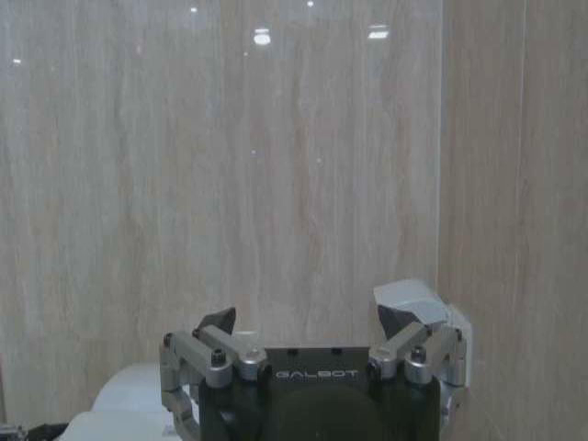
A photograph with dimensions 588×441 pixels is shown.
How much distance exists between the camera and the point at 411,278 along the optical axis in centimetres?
62.4

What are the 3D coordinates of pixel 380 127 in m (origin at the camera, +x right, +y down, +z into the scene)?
(0.173, -0.150, 0.615)

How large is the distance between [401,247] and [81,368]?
30.24 inches

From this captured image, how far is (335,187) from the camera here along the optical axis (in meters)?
0.629

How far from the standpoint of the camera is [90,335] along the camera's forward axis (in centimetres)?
70.2

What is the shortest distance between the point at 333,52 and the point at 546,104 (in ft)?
1.260

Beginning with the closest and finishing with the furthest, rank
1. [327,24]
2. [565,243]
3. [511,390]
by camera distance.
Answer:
[565,243] < [511,390] < [327,24]

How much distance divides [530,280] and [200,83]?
63.2cm

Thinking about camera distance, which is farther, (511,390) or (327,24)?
(327,24)

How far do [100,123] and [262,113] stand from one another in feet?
1.222

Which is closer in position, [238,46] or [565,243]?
[565,243]

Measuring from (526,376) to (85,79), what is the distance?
2.967ft

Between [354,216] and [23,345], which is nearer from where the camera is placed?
[354,216]

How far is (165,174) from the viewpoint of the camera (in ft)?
2.174

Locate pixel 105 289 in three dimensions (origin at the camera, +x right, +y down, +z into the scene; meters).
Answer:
(-0.447, 0.115, 0.693)

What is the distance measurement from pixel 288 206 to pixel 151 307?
36.3 centimetres

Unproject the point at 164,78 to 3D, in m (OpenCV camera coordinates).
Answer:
(-0.288, -0.239, 0.651)

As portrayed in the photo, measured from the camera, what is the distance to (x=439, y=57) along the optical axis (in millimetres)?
600

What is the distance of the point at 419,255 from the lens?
24.35 inches

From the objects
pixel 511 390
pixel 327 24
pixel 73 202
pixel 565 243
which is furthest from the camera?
pixel 73 202

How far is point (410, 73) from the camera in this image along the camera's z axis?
1.985 feet

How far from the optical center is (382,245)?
0.626 m

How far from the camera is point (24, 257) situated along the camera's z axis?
2.317ft
